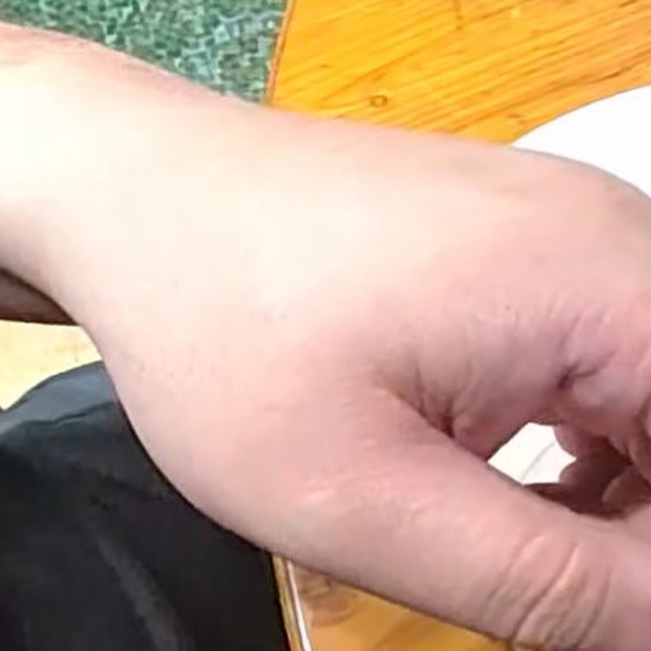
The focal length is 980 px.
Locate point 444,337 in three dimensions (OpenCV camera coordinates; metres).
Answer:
(0.016, 0.002, 0.133)

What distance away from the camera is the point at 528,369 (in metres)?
0.134

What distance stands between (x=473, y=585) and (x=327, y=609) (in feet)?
0.648

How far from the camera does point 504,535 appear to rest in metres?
0.141

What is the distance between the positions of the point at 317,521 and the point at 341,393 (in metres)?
0.019

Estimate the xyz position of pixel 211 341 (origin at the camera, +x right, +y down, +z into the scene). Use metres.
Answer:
(-0.017, 0.003, 0.147)

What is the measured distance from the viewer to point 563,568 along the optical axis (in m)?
0.141

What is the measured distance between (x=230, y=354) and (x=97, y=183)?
0.044 meters

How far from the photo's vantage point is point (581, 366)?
0.133 metres

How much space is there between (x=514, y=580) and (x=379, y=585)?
0.020 metres

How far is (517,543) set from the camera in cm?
14.2

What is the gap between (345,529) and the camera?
14.1cm

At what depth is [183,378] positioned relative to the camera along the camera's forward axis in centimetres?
15.0

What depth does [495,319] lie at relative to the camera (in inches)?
5.18

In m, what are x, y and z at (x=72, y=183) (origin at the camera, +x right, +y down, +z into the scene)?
(-0.044, -0.025, 0.171)

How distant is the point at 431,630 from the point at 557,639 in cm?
18.7

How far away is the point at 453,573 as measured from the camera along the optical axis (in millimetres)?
140

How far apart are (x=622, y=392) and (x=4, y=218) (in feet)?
0.369
